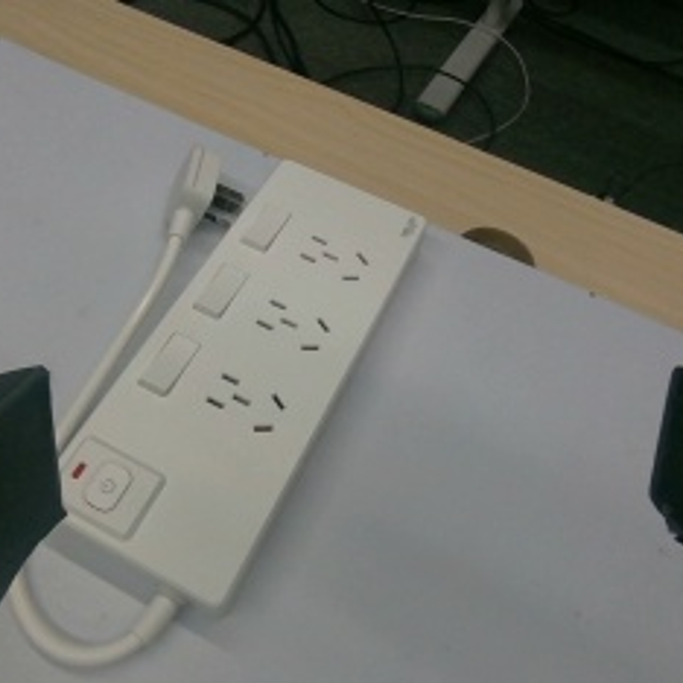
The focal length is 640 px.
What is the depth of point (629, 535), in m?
0.278
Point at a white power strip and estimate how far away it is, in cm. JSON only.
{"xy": [188, 445], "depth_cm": 25.8}
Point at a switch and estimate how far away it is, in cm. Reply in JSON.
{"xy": [229, 281], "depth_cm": 29.9}
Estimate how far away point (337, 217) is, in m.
0.325
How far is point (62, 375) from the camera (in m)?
0.296
